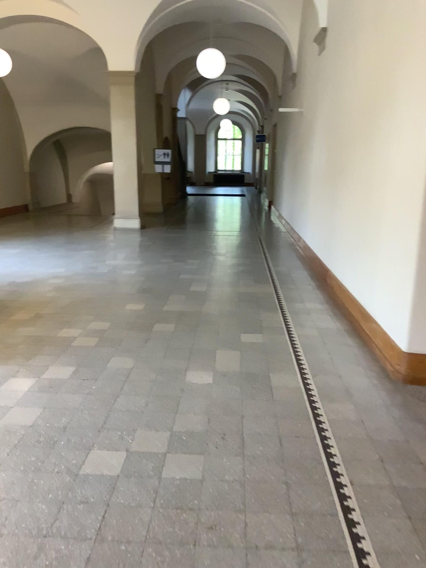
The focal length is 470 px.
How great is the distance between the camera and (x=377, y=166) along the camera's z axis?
4.25m

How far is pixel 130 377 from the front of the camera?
129 inches

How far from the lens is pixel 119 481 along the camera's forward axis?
7.22ft

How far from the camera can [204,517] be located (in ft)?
6.58

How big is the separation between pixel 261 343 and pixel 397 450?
1600 millimetres

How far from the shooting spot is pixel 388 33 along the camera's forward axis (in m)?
4.07

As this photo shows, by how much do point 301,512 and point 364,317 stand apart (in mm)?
2536

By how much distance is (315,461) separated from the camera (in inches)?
93.7

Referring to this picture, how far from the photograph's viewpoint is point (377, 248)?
408 centimetres

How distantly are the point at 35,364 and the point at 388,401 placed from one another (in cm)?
246

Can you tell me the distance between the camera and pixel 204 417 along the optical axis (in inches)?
110

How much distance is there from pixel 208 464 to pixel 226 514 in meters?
0.35

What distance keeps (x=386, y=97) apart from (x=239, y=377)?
2711 mm

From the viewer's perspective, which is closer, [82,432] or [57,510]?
[57,510]

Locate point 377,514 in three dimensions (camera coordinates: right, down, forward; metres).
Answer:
(0.71, 1.01, 2.02)

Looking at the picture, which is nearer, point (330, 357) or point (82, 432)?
point (82, 432)

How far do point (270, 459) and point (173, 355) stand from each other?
4.73 feet

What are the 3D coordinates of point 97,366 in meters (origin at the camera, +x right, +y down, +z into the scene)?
(-0.83, 0.64, 3.43)

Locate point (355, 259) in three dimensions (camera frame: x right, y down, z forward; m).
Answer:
(1.46, -0.19, 4.84)

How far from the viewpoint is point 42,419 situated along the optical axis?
272 cm

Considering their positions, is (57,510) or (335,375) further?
(335,375)

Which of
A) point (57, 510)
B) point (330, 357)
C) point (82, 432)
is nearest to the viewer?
point (57, 510)

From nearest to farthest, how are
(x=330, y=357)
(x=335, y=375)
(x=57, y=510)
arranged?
(x=57, y=510), (x=335, y=375), (x=330, y=357)
